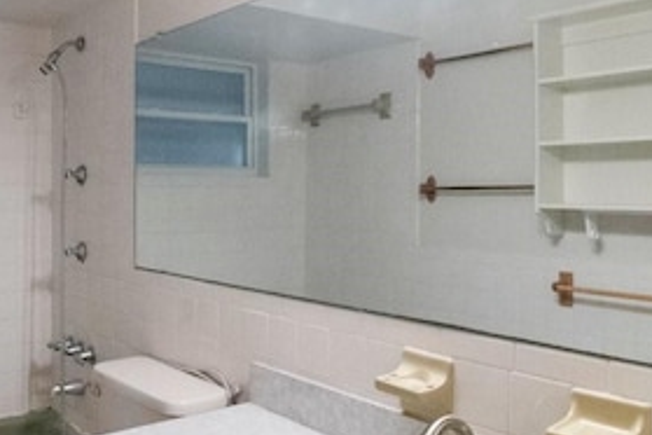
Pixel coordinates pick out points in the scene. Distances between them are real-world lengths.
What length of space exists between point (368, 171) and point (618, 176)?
0.66 m

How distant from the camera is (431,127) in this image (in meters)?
1.71

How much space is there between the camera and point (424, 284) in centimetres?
156

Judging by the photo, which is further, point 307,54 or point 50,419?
point 50,419

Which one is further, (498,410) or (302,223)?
(302,223)

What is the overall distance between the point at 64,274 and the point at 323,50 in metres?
1.60

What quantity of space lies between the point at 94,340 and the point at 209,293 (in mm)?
820

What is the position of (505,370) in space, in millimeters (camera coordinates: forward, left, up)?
(1273, -312, -276)

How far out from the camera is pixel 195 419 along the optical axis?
1564mm

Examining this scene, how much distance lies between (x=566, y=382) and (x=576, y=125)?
541mm

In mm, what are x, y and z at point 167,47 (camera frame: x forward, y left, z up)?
(2184, 556, 586)

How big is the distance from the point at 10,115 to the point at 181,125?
3.26ft

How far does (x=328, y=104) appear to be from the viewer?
6.47 feet

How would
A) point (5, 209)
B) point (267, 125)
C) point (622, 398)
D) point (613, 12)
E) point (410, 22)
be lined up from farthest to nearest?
point (5, 209), point (267, 125), point (410, 22), point (613, 12), point (622, 398)

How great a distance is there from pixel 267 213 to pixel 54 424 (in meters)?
1.50

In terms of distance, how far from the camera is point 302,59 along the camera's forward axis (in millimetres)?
1967

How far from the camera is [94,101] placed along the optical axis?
249 cm

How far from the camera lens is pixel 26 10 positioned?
251 centimetres

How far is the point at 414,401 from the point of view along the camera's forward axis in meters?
1.34

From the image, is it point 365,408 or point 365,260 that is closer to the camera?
point 365,408

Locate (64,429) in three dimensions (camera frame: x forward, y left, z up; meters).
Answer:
(2.68, 1.12, -0.90)

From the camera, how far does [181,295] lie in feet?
6.74

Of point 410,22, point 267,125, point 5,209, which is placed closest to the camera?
point 410,22
